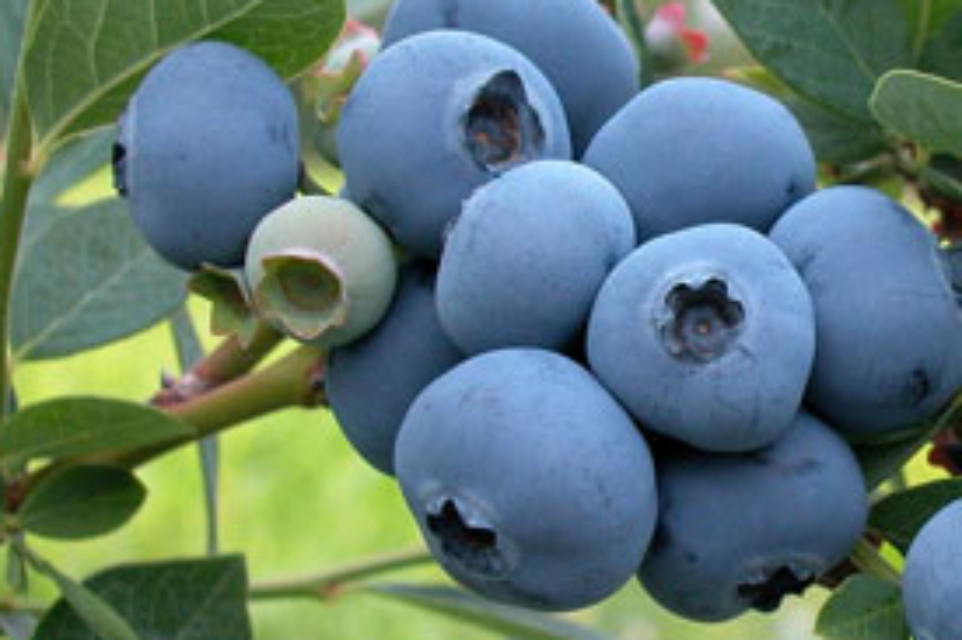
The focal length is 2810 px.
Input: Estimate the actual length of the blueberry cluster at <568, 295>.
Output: The span of the blueberry cluster at <568, 295> along its longest direction is 53 mm.
